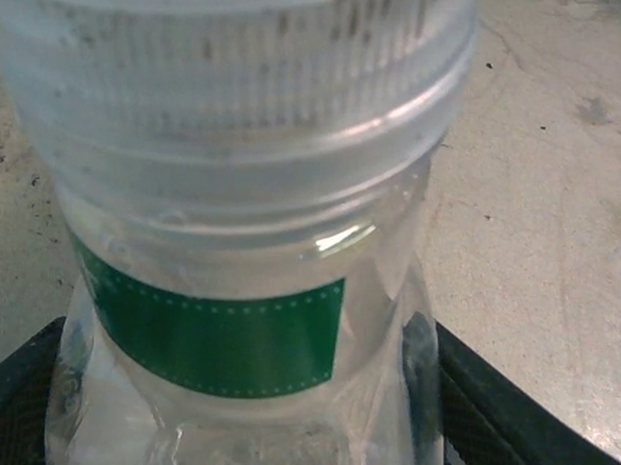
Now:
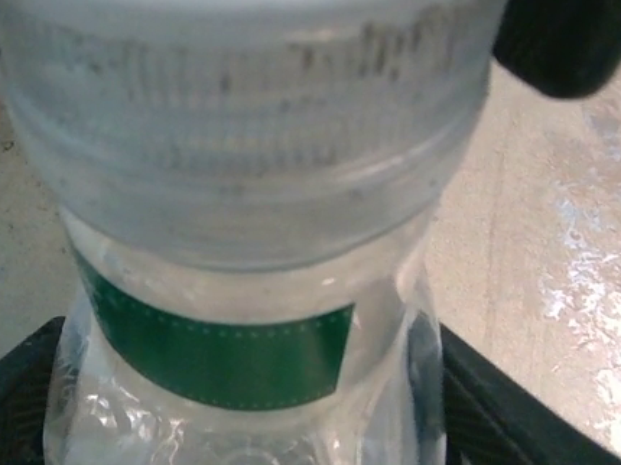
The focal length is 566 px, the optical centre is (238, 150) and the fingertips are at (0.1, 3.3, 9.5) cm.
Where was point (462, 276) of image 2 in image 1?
[539, 344]
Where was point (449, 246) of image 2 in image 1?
[519, 310]
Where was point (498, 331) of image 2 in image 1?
[591, 410]
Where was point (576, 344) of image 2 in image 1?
out of view
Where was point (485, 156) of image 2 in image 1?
[542, 218]
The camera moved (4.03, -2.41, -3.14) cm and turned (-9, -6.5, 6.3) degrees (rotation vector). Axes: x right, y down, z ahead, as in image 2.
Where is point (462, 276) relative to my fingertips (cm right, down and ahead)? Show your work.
In image 1: (539, 344)
Lens distortion: small
With the camera's turn undone = (539, 344) rotated by (9, 6.5, -6.3) degrees = (629, 221)
Shift in x = 629 − 462 = 167 px
Pixels from centre = 629 − 238 = 391 px
Depth = (focal length × move right − pixels from centre × move ahead) ÷ shift = (566 × 4.03 − 391 × (-3.14)) ÷ 167 = (2280.98 − (-1227.74)) ÷ 167 = 3508.72 ÷ 167 = 21.0 cm
Right of the camera = (x − centre x) × depth ÷ focal length = (462 − 238) × 21.0 ÷ 566 = 8.3 cm
Down from the camera = (y − centre y) × depth ÷ focal length = (276 − 150) × 21.0 ÷ 566 = 4.7 cm
From the fingertips = (right, down, depth) − fingertips = (8.3, 4.7, 21.0) − (0.1, 3.3, 9.5) = (8.2, 1.4, 11.5) cm
Would closing now pinch that exact spot? no
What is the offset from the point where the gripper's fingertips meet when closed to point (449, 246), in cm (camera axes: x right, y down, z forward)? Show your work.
In image 1: (519, 310)
Lens distortion: small
With the camera's turn undone = (519, 310) rotated by (9, 6.5, -6.3) degrees = (607, 189)
Shift in x = 607 − 449 = 158 px
Pixels from centre = 607 − 238 = 369 px
Depth = (focal length × move right − pixels from centre × move ahead) ÷ shift = (566 × 4.03 − 369 × (-3.14)) ÷ 158 = (2280.98 − (-1158.66)) ÷ 158 = 3439.64 ÷ 158 = 21.8 cm
Right of the camera = (x − centre x) × depth ÷ focal length = (449 − 238) × 21.8 ÷ 566 = 8.1 cm
Down from the camera = (y − centre y) × depth ÷ focal length = (246 − 150) × 21.8 ÷ 566 = 3.7 cm
From the fingertips = (right, down, depth) − fingertips = (8.1, 3.7, 21.8) − (0.1, 3.3, 9.5) = (8.0, 0.4, 12.3) cm
Would closing now pinch that exact spot? no
